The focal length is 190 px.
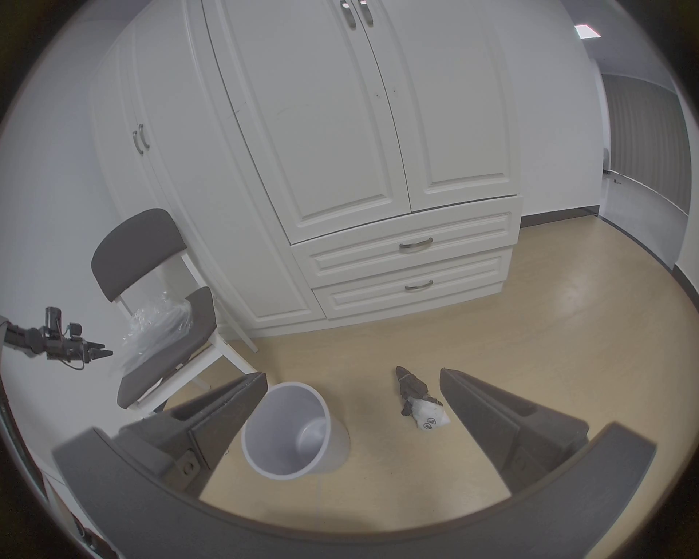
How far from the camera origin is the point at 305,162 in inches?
18.00

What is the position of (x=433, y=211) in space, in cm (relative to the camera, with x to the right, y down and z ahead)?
(25.0, -20.5, 51.6)

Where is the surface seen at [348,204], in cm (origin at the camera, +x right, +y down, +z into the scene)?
(-0.2, -22.2, 52.8)

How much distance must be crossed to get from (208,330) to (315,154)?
1.710 ft

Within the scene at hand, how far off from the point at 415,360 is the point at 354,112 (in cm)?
78.4

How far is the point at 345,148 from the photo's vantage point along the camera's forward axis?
1.433 feet

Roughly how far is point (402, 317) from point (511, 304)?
1.614 ft

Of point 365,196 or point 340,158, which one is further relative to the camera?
point 365,196

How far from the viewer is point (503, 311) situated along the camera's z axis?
25.44 inches

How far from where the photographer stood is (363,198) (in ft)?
1.691

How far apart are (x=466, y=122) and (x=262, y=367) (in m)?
1.179

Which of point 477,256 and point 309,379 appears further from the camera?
point 309,379

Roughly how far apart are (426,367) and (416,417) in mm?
190

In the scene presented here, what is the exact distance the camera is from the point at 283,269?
0.666 metres

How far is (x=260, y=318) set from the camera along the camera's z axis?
83.3 cm

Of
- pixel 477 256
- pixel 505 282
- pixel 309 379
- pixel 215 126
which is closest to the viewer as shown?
pixel 215 126

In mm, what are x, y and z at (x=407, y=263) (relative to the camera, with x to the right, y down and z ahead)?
(198, -57, 621)

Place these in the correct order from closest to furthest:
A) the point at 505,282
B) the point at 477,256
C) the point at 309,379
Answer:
the point at 477,256, the point at 309,379, the point at 505,282

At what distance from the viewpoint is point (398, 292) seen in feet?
2.353

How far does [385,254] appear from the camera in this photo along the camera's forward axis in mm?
609

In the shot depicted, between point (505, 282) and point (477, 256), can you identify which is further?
point (505, 282)

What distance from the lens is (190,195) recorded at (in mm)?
490

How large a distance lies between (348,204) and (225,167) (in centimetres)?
39.4
